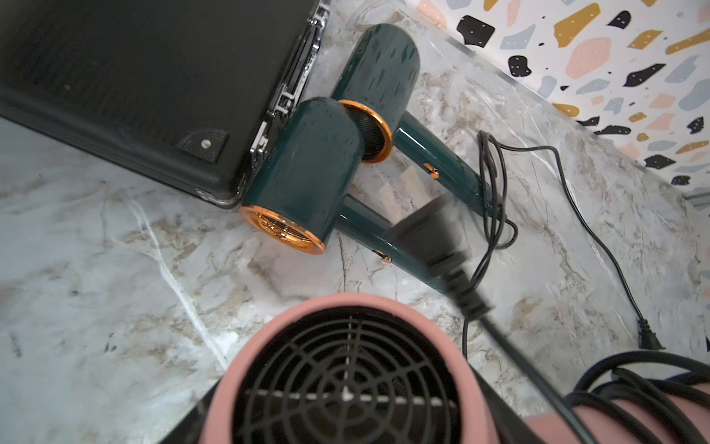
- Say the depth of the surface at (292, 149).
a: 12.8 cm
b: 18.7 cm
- b
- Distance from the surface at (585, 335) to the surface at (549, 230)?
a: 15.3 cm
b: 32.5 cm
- a
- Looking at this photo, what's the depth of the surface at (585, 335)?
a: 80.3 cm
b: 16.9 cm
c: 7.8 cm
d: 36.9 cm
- d
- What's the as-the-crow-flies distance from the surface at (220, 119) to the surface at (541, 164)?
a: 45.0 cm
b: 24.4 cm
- a
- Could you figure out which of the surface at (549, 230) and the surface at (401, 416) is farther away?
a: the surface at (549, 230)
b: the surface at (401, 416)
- a
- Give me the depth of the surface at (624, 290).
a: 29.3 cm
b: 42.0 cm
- b
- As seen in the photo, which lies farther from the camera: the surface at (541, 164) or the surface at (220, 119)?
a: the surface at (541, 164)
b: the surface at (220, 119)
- a
